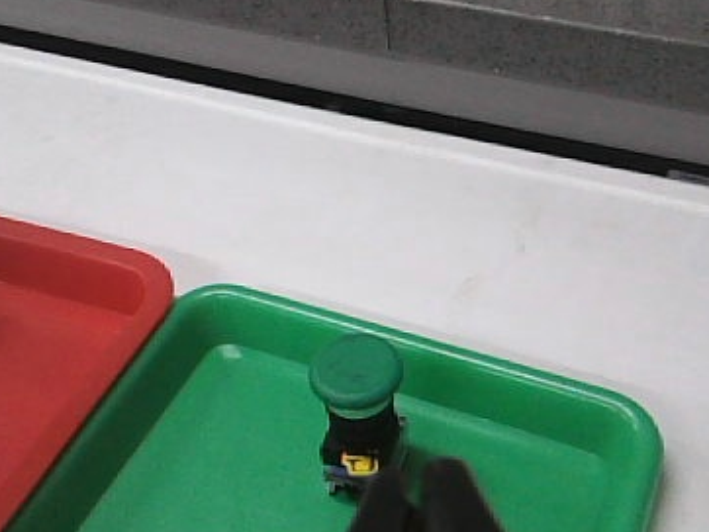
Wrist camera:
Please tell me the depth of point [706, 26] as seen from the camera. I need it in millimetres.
508 millimetres from the camera.
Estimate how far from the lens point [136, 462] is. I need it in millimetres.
About 458 millimetres.
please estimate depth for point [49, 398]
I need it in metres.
It's roughly 0.495 metres from the lens.
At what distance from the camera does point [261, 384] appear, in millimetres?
Approximately 485 millimetres.
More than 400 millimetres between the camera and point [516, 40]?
Yep
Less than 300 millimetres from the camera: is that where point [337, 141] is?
Nope
